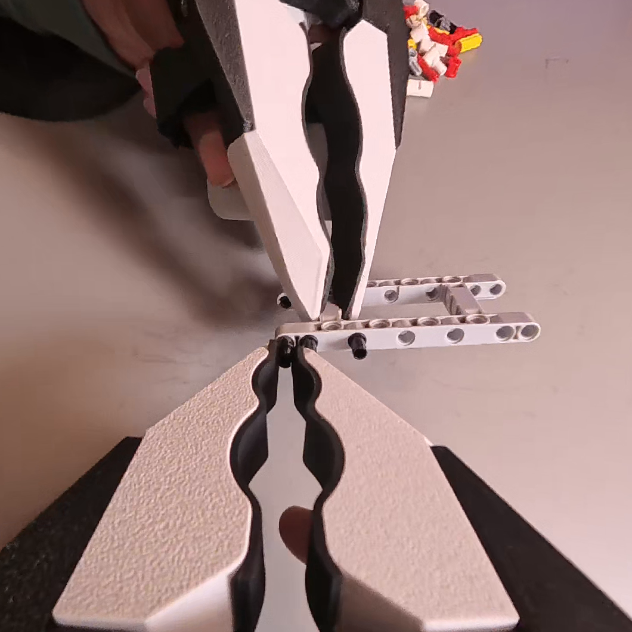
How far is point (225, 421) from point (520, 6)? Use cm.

40.1 cm.

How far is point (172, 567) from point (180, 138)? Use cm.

16.6 cm.

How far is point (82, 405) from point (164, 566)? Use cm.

13.2 cm.

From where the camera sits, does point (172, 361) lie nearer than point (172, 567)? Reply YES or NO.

NO.

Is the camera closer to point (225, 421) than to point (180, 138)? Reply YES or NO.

YES.

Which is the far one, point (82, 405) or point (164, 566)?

Point (82, 405).

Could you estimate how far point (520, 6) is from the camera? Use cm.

38.3 cm.

